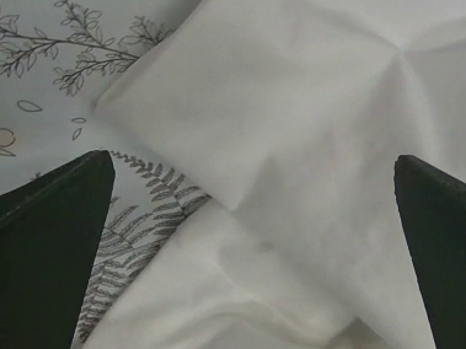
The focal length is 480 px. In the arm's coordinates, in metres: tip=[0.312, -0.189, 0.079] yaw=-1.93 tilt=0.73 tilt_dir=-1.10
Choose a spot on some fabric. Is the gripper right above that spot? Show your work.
Fabric: pixel (453, 12)
Spot straight below the gripper: (185, 112)
Offset right in the picture ≈ 0.150 m
Offset up in the picture ≈ 0.027 m
Picture right, in the arm's axes = (cos(yaw), sin(yaw)) = (cos(-1.93), sin(-1.93)) = (-0.352, -0.936)
Picture up, in the arm's axes = (-sin(yaw), cos(yaw)) = (0.936, -0.352)
Move = offset right · picture right + offset up · picture up = 0.150 · (-0.352, -0.936) + 0.027 · (0.936, -0.352) = (-0.028, -0.150) m
New position = tip + move = (0.312, -0.189) + (-0.028, -0.150) = (0.284, -0.339) m
Distance to move = √((-0.028)² + (-0.150)²) = 0.153 m
Lined up (within 0.02 m)? 0.153 ≥ 0.02, so no
